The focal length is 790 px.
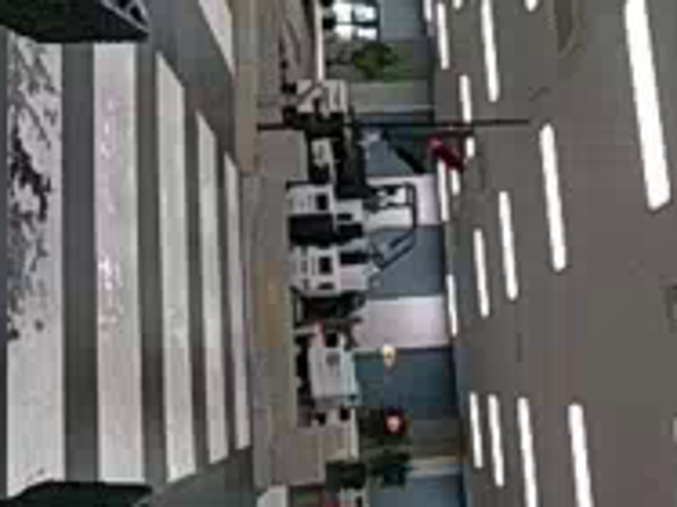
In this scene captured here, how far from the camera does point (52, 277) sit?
9.057ft

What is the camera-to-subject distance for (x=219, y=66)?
241.16 inches

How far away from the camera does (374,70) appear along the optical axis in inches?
455.80

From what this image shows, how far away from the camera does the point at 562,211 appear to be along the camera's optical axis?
6.334m

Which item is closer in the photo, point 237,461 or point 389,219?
point 237,461

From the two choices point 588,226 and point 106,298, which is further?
point 588,226

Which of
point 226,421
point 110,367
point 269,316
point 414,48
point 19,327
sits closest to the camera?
point 19,327

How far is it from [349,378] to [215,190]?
4.461 metres

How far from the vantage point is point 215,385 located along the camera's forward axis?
5161 mm

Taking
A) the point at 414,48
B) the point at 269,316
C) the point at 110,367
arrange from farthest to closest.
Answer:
1. the point at 414,48
2. the point at 269,316
3. the point at 110,367

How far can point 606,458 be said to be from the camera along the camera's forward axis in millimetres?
5544

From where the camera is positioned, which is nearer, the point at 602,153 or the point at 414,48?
the point at 602,153

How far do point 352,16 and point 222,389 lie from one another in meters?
7.591

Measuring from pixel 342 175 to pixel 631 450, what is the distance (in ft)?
19.543

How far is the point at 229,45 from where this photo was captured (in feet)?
21.551

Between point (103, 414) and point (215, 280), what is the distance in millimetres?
2283

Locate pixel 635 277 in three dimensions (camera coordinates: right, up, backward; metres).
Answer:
(1.856, -0.147, -4.724)

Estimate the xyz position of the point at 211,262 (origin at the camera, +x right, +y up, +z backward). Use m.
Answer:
(-0.812, -0.060, -5.331)

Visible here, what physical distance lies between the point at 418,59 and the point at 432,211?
2.296m

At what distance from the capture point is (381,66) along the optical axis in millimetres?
11545

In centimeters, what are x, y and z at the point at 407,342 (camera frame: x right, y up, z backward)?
(109.0, -137.0, -1210.9)

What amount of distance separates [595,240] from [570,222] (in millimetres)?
685

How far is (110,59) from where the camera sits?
11.472 ft
